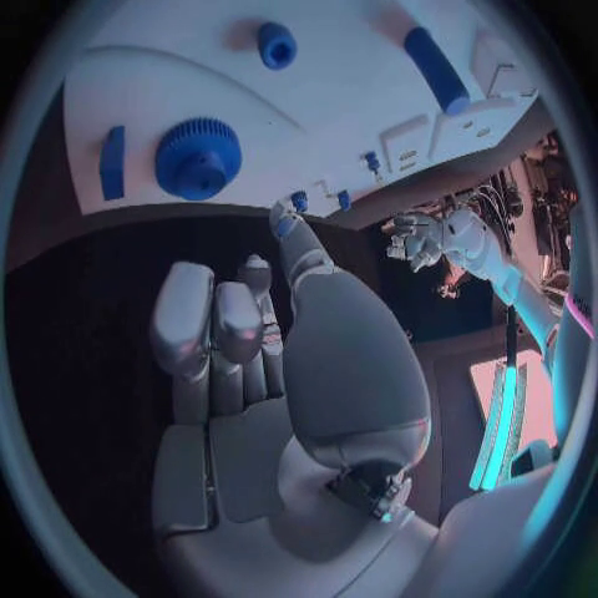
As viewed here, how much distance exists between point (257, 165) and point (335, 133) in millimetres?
71

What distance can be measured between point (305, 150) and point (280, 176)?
38 mm

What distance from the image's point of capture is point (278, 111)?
0.082 m

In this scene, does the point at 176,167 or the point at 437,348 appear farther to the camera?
the point at 437,348

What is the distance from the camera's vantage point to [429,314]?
2.145m

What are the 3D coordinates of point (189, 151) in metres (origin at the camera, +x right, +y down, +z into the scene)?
(-0.061, -0.069, 0.073)

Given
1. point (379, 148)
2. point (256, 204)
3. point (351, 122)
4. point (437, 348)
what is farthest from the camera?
point (437, 348)

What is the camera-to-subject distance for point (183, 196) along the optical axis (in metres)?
0.096

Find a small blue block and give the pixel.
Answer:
(112, 163)

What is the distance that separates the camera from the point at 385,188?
0.274 m

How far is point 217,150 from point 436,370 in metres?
2.561

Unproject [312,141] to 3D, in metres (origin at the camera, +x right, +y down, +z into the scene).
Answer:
(0.014, -0.107, 0.119)

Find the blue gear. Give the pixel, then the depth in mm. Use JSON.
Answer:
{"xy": [197, 158], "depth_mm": 77}

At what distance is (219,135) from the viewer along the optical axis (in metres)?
0.077

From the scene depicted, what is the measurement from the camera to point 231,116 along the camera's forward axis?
0.243 feet

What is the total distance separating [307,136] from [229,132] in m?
0.062

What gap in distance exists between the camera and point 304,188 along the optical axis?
0.664 feet

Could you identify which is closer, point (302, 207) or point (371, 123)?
point (371, 123)

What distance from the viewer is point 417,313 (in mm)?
2258
